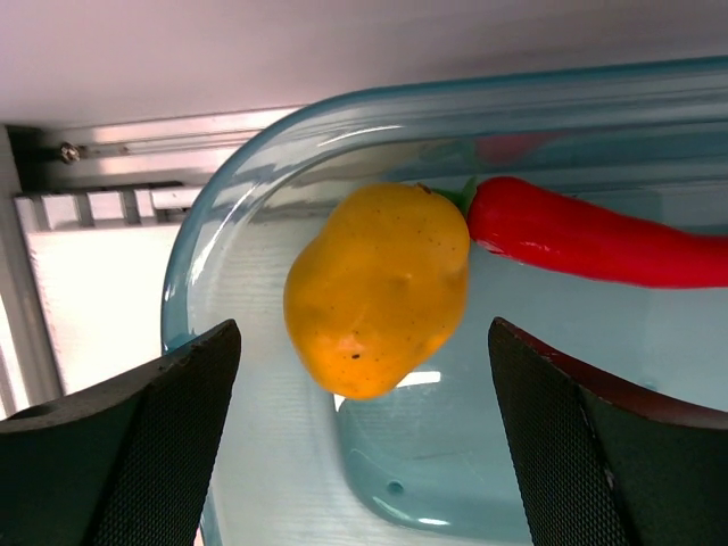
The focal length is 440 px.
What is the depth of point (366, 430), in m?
0.23
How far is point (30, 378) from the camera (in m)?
0.25
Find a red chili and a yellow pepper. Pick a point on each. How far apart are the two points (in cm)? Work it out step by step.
Red chili: at (524, 222), depth ≈ 16.3 cm
Yellow pepper: at (375, 295), depth ≈ 14.6 cm
Difference in the image plane ≈ 6.1 cm
Depth difference = 16.3 - 14.6 = 1.7 cm
Straight-line distance = sqrt(difference in the image plane^2 + depth difference^2) = sqrt(6.1^2 + 1.7^2) = 6.3 cm
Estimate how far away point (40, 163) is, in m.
0.27
